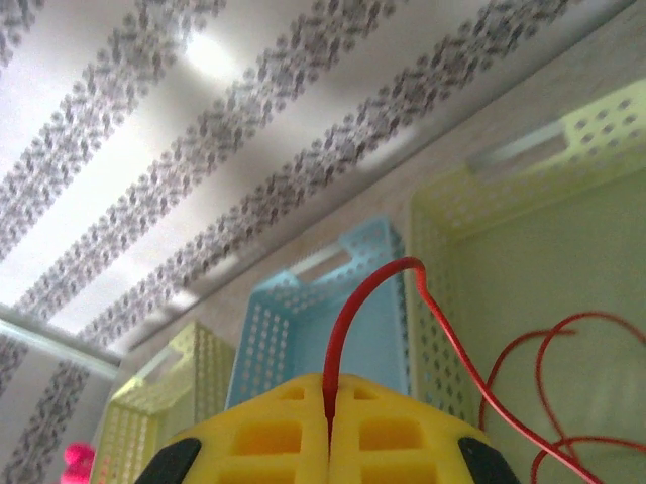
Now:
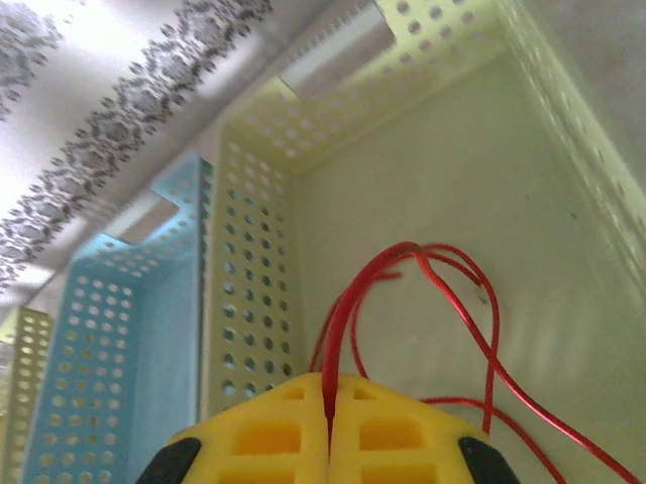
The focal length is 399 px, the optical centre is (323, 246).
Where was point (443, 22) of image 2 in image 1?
[612, 136]
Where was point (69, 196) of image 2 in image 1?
[233, 237]
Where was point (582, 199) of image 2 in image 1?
out of view
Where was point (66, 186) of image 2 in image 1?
[233, 229]
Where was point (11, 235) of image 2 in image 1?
[180, 262]
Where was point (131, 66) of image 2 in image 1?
[315, 141]
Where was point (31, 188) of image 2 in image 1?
[208, 228]
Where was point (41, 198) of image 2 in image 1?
[212, 236]
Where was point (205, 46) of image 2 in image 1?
[374, 131]
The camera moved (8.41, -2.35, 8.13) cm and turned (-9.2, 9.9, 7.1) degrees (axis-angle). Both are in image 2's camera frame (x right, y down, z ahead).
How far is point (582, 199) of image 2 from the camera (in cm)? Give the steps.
In image 1: out of view, so can't triangulate
Estimated depth ≈ 20.2 cm
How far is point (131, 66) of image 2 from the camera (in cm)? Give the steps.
In image 1: (315, 141)
Lens distortion: small
Corrected for the turn = (315, 141) rotated by (9.2, -9.9, -7.1) degrees = (224, 72)
Parallax in x = 224 − 131 = 93 px
Pixels from centre = 224 − 323 = -99 px
Depth = (focal length × move right − pixels from centre × move ahead) ÷ parallax = (399 × 8.41 − (-99) × 8.13) ÷ 93 = (3355.59 − (-804.87)) ÷ 93 = 4160.46 ÷ 93 = 44.7 cm
